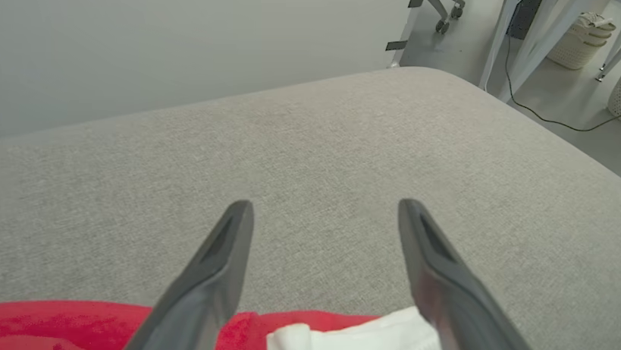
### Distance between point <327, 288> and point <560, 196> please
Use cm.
around 29.2 centimeters

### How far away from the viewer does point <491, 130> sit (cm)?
around 45.7 centimeters

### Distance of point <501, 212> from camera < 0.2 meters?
no

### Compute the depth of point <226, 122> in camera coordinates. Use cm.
around 35.8 centimeters

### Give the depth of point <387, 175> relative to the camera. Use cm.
around 33.4 centimeters

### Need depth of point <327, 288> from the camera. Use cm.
around 23.0 centimeters

